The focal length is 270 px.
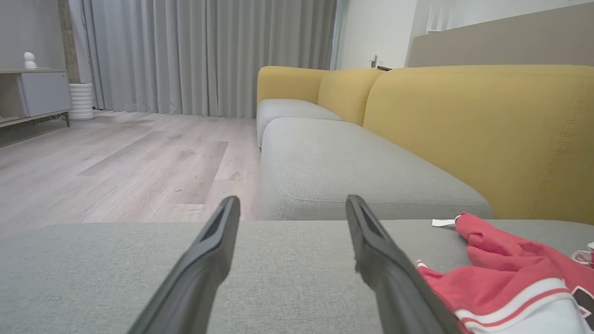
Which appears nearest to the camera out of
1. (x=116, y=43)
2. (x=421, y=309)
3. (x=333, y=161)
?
(x=421, y=309)

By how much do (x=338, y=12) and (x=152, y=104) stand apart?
256.0 centimetres

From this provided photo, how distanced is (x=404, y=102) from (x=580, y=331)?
116.9cm

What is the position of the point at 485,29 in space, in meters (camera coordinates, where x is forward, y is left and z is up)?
(1.191, -0.828, 0.604)

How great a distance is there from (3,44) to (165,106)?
61.81 inches

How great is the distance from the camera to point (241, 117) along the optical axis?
3.572 metres

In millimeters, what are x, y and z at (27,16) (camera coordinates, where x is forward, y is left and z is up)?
(2171, 2304, 1300)

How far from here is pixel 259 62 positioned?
342.1 cm

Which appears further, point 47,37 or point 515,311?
point 47,37

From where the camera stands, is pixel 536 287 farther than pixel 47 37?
No

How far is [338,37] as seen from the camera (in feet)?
10.715

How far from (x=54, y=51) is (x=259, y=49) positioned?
2.094 metres

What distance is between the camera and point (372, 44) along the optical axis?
2.317 metres

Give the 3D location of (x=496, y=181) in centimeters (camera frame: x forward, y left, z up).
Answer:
(72.2, -54.1, -3.9)

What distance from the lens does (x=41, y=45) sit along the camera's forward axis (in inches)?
92.00

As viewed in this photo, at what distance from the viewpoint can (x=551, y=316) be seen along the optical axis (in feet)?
0.591

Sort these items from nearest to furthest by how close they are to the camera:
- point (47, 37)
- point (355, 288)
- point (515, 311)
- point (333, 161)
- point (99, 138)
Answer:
point (515, 311), point (355, 288), point (333, 161), point (99, 138), point (47, 37)

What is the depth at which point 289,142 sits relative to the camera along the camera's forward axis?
94.8 cm

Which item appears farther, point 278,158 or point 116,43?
point 116,43

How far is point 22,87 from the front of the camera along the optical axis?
5.857ft

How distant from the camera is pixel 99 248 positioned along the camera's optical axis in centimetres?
30.9

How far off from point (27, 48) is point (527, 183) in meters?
3.424

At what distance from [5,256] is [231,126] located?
8.896 feet
